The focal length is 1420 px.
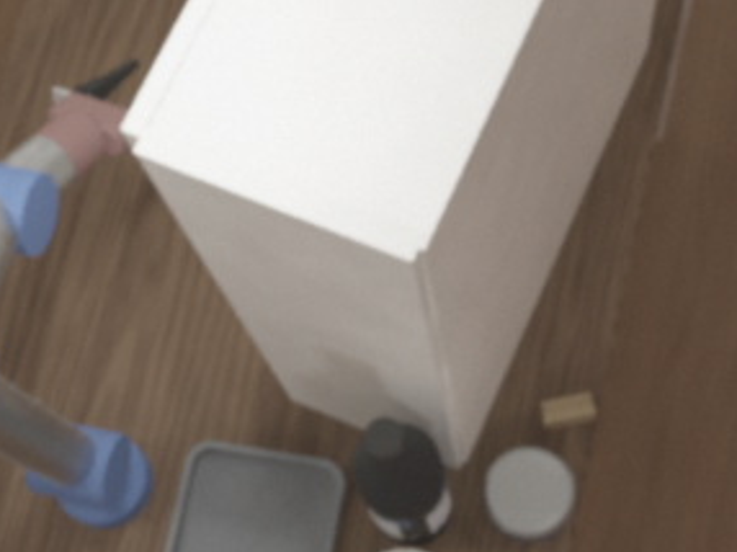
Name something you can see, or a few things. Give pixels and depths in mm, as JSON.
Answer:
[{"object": "can", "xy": [529, 493], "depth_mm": 1309}, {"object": "bottle", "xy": [403, 481], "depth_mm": 1134}]

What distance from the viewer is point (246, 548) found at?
4.438ft

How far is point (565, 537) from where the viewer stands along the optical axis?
4.355 feet

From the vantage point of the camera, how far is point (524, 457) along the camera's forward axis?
4.334 ft

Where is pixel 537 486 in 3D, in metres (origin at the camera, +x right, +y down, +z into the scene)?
(0.156, 0.194, 1.311)

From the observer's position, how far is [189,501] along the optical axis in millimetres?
1373

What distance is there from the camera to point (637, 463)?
2.066m

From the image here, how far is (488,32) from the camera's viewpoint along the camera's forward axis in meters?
0.844

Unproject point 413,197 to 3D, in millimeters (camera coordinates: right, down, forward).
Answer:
(26, -45, 815)

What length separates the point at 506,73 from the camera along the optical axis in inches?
32.89

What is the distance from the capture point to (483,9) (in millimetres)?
849
